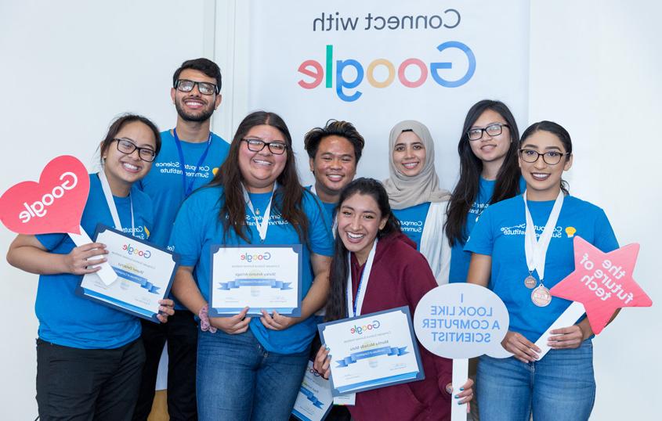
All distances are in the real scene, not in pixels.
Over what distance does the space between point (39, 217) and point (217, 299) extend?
0.75 m

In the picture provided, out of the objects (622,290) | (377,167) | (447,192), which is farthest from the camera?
(377,167)

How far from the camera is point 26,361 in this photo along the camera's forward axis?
14.0 feet

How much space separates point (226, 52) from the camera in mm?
4266

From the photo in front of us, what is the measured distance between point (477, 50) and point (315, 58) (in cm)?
110

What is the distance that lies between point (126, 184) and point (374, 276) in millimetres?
1127

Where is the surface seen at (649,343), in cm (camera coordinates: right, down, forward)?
(184, 77, 354)

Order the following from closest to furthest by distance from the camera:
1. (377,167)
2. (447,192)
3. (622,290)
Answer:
(622,290)
(447,192)
(377,167)

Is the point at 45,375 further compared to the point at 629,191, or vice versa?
the point at 629,191

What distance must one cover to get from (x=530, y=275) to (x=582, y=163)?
148 centimetres

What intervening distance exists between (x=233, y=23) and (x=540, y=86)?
2.11 m

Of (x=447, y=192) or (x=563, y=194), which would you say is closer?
(x=563, y=194)

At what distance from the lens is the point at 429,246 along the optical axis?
10.4 ft

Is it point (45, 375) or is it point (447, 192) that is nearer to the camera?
point (45, 375)

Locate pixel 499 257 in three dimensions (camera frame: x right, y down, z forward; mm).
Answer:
(691, 191, 2510)

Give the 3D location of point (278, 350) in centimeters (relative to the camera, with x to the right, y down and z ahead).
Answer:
(-22, 58, 252)

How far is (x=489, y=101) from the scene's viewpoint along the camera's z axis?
10.8 ft

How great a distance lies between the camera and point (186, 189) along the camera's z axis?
127 inches

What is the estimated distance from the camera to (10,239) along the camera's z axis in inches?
167

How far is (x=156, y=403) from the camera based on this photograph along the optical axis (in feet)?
11.1

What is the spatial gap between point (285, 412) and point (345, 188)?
100cm

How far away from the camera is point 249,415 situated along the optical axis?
8.23ft

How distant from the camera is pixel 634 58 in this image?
360cm
